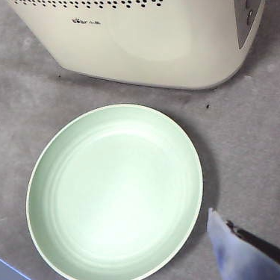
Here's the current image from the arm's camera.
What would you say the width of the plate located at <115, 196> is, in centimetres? roughly 19.8cm
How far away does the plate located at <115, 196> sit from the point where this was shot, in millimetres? roughly 375mm
